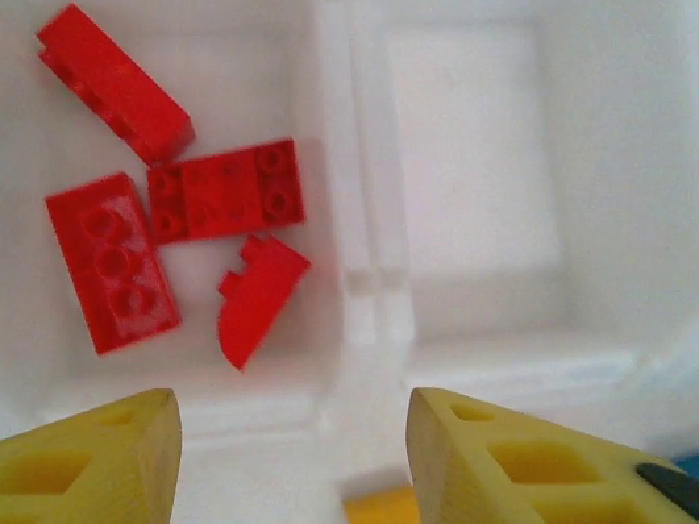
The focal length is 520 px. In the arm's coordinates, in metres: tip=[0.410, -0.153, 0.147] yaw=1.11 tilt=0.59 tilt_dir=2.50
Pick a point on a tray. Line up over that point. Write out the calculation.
Tray: pixel (344, 290)
Where the gripper would land: (260, 349)
Offset right in the picture ≈ 0.020 m
Offset up in the picture ≈ 0.022 m
Picture right, in the arm's axes = (cos(yaw), sin(yaw)) = (cos(1.11), sin(1.11)) = (0.445, 0.896)
Picture up, in the arm's axes = (-sin(yaw), cos(yaw)) = (-0.896, 0.445)
Move = offset right * picture right + offset up * picture up = 0.020 * (0.445, 0.896) + 0.022 * (-0.896, 0.445) = (-0.011, 0.028) m
Goal = tip + move = (0.410, -0.153) + (-0.011, 0.028) = (0.399, -0.125) m
Distance to move = sqrt((-0.011)^2 + 0.028^2) = 0.030 m
Lined up already (within 0.02 m)? 0.030 >= 0.02, so no
